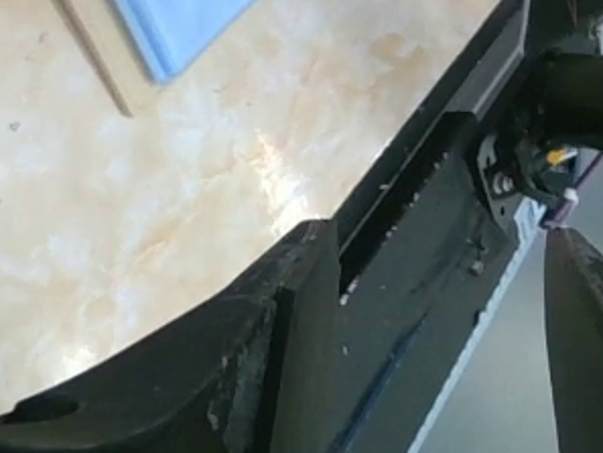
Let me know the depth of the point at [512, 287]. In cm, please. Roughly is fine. 58 centimeters.
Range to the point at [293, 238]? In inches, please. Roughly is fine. 6 inches.
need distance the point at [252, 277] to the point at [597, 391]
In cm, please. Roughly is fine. 5 centimeters.
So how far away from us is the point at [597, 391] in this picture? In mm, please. 91 millimeters.
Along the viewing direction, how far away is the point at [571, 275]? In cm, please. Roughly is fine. 12 centimeters.
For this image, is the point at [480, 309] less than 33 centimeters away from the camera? No.
